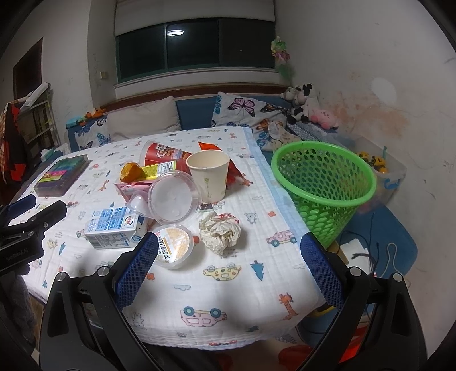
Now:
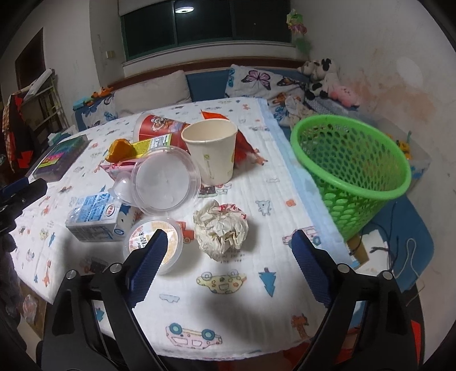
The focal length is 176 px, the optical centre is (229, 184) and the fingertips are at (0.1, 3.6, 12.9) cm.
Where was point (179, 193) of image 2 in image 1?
[184, 208]
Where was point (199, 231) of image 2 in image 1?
[204, 235]
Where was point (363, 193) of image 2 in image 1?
[331, 202]
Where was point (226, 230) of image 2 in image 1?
[226, 230]
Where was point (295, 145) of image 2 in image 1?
[275, 169]
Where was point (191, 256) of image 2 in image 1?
[197, 255]
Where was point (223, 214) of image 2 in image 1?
[222, 220]
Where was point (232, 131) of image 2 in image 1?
[225, 160]
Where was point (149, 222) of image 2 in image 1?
[165, 229]
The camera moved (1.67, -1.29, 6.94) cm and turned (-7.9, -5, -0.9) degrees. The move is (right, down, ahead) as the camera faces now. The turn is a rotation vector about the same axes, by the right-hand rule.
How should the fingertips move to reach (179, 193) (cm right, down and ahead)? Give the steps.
In image 1: (184, 208)
Lens distortion: small
With the camera's turn undone = (184, 208) rotated by (7.9, 5, 0.9) degrees = (200, 183)
Parallax in x = 200 - 179 = 21 px
Pixels from centre = 200 - 229 = -29 px
Depth = (focal length * move right - pixels from centre * move ahead) / parallax = (176 * 1.67 - (-29) * 6.94) / 21 = (293.92 - (-201.26)) / 21 = 495.18 / 21 = 23.6 cm
Right of the camera: about -6.9 cm
Down from the camera: about 1.3 cm
From the fingertips = (right, down, depth) - fingertips = (-6.9, 1.3, 23.6) - (0.1, 3.6, 12.9) = (-7.0, -2.3, 10.7) cm
Between the fingers? no
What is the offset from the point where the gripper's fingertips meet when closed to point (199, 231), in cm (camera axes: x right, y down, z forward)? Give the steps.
In image 1: (204, 235)
Lens distortion: small
With the camera's turn undone = (204, 235) rotated by (7.9, 5, 0.9) degrees = (219, 209)
Parallax in y = 209 - 231 = -22 px
Pixels from centre = 209 - 184 = 25 px
Depth = (focal length * move down - pixels from centre * move ahead) / parallax = (176 * (-1.29) - 25 * 6.94) / (-22) = (-227.04 - 173.5) / (-22) = -400.54 / (-22) = 18.2 cm
Right of the camera: about -3.2 cm
Down from the camera: about 5.1 cm
From the fingertips = (right, down, depth) - fingertips = (-3.2, 5.1, 18.2) - (0.1, 3.6, 12.9) = (-3.3, 1.5, 5.3) cm
Between the fingers? no
